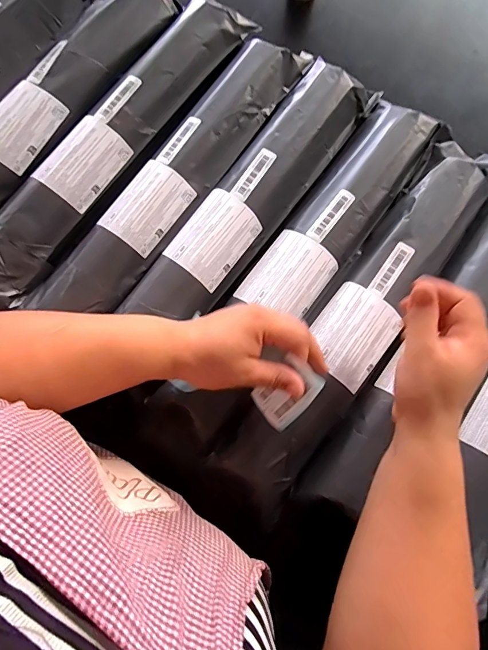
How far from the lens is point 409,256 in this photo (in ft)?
1.460

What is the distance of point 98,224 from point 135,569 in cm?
35.3

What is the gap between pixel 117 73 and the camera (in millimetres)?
510

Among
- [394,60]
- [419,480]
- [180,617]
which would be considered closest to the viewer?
[180,617]

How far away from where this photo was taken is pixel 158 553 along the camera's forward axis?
265 mm

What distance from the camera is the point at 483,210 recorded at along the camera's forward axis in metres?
0.490

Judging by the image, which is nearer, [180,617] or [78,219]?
[180,617]

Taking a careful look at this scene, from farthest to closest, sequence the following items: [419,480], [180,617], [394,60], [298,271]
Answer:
[394,60], [298,271], [419,480], [180,617]

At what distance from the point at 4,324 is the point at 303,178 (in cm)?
35.8

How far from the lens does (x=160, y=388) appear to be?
44.9 cm

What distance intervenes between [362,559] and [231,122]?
0.474 m

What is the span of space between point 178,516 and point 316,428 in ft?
0.554

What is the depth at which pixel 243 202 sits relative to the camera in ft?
1.496

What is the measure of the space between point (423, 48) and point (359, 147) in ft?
0.774

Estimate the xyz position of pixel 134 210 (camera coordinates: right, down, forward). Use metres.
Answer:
(-0.122, -0.129, 0.456)

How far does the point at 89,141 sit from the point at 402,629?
0.554m

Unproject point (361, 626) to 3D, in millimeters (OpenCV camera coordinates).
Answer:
(92, 235, 317)

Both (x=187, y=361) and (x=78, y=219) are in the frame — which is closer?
(x=187, y=361)

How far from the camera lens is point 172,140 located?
48.1 centimetres

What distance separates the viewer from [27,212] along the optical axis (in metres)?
0.454

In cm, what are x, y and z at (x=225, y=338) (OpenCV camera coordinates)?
(-1.5, 1.1, 33.6)

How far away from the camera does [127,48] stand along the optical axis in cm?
51.2

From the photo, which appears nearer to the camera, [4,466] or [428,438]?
[4,466]
